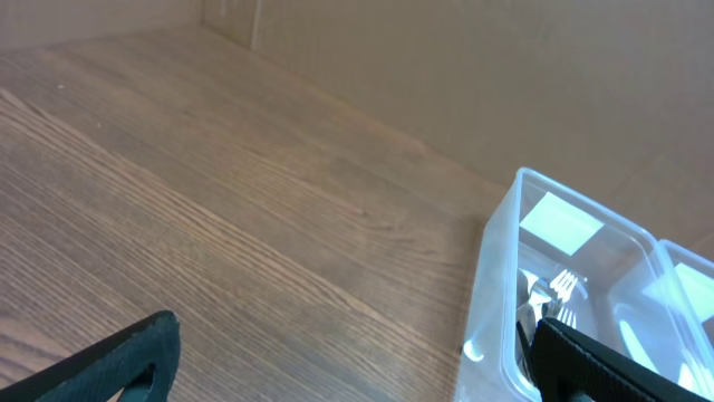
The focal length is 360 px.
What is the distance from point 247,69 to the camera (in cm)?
62.3

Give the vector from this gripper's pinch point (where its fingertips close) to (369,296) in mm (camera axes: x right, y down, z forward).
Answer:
(12, 59, 263)

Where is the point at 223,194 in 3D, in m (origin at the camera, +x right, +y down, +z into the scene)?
(-0.146, -0.008, 0.391)

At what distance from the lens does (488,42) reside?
528 mm

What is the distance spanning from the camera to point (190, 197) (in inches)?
14.72

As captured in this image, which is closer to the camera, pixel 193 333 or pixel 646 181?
pixel 193 333

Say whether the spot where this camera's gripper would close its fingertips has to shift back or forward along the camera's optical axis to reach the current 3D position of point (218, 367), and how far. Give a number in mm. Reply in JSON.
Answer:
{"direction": "forward", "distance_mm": 169}

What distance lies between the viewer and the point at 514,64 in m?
0.529

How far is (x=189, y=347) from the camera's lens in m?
0.267

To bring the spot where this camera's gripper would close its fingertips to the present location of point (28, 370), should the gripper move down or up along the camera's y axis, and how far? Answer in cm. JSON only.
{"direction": "down", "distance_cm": 7.2}

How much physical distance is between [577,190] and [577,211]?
0.152 meters

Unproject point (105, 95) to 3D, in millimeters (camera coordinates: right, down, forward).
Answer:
(-316, -133, 447)

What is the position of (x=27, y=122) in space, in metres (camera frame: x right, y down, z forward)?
(-0.345, -0.083, 0.373)

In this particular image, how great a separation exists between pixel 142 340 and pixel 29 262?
0.921 ft

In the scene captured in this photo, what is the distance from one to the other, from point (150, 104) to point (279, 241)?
0.881ft

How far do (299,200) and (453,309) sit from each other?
21.0 cm

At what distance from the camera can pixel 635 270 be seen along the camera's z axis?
44.2 centimetres

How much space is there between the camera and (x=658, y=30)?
449 millimetres

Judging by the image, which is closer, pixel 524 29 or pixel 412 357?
pixel 412 357

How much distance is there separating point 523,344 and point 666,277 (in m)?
0.178

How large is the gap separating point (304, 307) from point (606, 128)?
0.503 meters

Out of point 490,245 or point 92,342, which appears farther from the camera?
point 490,245

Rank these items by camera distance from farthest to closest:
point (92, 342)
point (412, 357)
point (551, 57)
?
point (551, 57)
point (412, 357)
point (92, 342)

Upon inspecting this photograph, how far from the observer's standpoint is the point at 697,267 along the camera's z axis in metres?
0.447

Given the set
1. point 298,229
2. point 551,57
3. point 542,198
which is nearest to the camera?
point 298,229

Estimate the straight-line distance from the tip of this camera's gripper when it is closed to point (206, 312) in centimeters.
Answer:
23.7

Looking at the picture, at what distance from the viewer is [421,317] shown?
1.178 feet
